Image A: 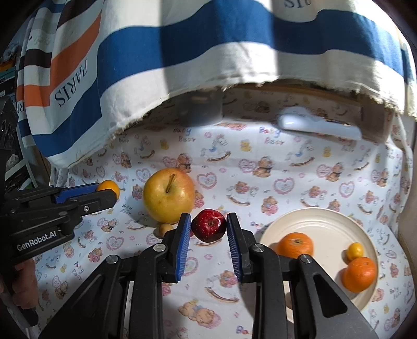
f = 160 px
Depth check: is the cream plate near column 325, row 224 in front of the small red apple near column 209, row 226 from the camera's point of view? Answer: No
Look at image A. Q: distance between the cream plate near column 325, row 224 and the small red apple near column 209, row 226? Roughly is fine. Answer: That's roughly 21 cm.
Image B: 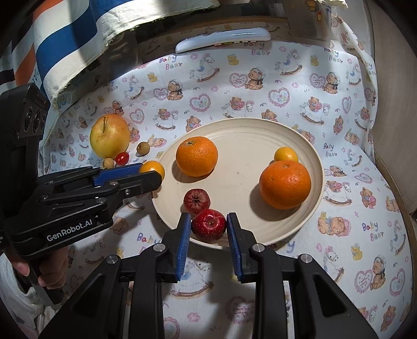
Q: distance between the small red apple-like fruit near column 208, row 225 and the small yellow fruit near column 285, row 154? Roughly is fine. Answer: About 11 cm apart.
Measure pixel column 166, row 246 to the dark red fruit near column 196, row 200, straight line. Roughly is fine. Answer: Roughly 7 cm.
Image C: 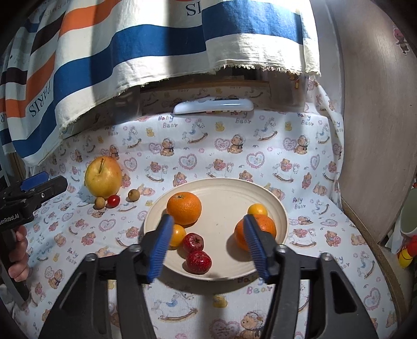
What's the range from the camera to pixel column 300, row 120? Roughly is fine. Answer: Roughly 26 cm from the viewpoint.
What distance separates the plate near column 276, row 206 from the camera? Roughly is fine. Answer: I'd say 22 cm.
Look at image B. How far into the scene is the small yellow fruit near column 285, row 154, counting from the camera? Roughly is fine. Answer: The small yellow fruit near column 285, row 154 sits about 16 cm away.
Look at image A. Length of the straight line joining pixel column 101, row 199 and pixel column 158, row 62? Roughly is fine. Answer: 16 cm or so.
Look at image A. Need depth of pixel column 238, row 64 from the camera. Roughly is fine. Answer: Looks like 13 cm.
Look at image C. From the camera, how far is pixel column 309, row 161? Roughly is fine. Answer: Estimated at 27 cm.
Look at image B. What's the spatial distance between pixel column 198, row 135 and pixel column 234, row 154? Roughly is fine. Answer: They're about 7 cm apart.
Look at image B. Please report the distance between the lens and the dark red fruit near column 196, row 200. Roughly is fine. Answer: It's about 15 cm away.
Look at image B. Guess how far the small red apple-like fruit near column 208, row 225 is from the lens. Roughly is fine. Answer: Its depth is about 11 cm.
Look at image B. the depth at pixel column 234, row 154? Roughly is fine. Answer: Maybe 21 cm.
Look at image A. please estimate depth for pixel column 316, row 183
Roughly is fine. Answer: The depth is 23 cm.
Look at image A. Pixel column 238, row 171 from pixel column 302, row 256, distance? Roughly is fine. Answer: About 20 cm apart.
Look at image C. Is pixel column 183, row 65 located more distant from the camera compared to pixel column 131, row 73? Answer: Yes
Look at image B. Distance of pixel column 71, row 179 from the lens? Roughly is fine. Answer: Pixel column 71, row 179 sits about 11 cm away.
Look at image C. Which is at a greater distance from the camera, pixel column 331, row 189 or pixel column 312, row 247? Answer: Pixel column 331, row 189, I'd say.
